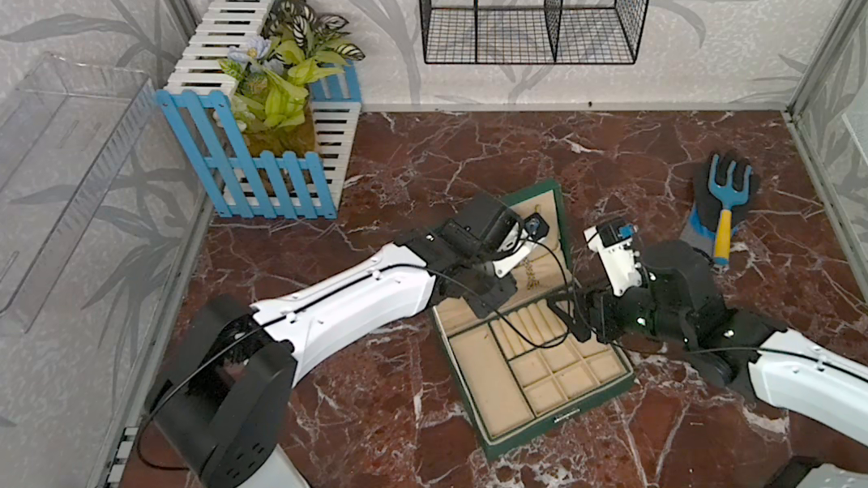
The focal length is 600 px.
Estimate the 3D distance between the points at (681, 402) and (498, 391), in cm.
26.9
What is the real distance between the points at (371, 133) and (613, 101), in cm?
50.9
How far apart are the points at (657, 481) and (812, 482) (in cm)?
21.4
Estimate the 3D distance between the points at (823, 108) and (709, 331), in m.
0.753
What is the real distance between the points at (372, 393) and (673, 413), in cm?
43.3
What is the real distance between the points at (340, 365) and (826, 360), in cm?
64.6
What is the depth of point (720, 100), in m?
1.273
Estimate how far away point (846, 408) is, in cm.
51.1
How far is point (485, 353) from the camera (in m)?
0.855
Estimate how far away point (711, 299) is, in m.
0.648
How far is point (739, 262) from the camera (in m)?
1.007
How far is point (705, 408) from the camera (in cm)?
85.5
